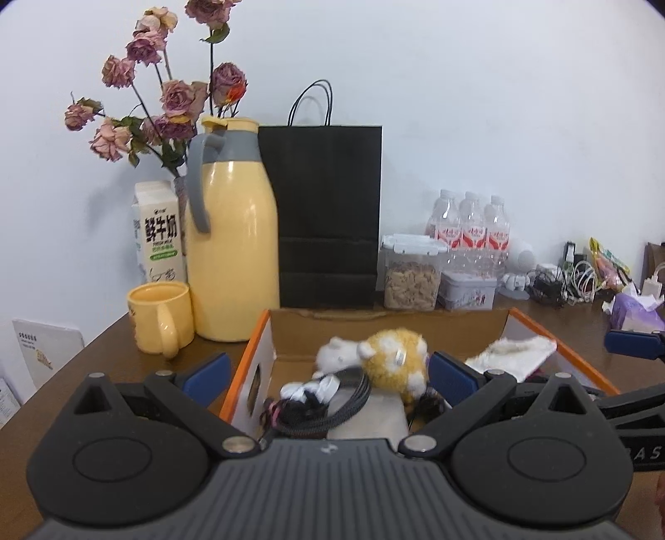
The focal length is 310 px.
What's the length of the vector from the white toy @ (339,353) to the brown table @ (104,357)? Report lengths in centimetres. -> Around 32.9 cm
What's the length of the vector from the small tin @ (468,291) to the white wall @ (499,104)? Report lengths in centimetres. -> Around 45.2 cm
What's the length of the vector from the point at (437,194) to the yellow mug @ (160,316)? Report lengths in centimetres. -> Around 57.2 cm
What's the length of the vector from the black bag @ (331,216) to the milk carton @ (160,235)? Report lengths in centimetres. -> Around 29.4 cm
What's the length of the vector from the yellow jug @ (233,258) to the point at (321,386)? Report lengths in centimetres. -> Around 22.0 cm
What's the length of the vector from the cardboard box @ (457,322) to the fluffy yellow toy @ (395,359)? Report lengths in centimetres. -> Around 17.8 cm
